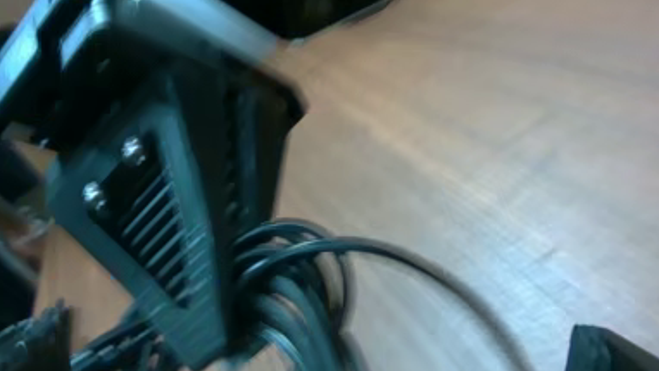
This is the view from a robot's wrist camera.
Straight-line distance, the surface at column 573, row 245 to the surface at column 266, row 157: 232 mm.
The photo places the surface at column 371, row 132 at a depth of 538 mm.
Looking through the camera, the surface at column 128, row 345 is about 163 mm away.
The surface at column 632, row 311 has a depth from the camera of 284 mm.
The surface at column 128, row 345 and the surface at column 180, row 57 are 84 mm apart.
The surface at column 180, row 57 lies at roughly 154 mm from the camera.
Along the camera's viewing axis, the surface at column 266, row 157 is 168 mm out.
